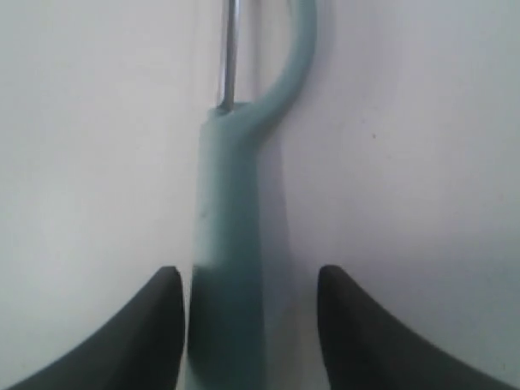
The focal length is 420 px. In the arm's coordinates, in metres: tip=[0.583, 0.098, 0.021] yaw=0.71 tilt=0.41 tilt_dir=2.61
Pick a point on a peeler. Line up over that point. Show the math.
Peeler: at (230, 214)
Going straight down, the gripper lands at: (242, 299)
Offset right in the image ≈ -0.005 m
Offset up in the image ≈ 0.024 m
Image right, in the arm's axes = (cos(yaw), sin(yaw)) = (cos(0.71), sin(0.71)) = (0.758, 0.652)
Image up, in the arm's axes = (-sin(yaw), cos(yaw)) = (-0.652, 0.758)
Move = offset right · image right + offset up · image up = -0.005 · (0.758, 0.652) + 0.024 · (-0.652, 0.758) = (-0.019, 0.015) m
Goal = tip + move = (0.583, 0.098) + (-0.019, 0.015) = (0.564, 0.113) m
Distance to move = √((-0.019)² + 0.015²) = 0.024 m
Lined up before the move (within 0.02 m)? 0.024 ≥ 0.02, so no
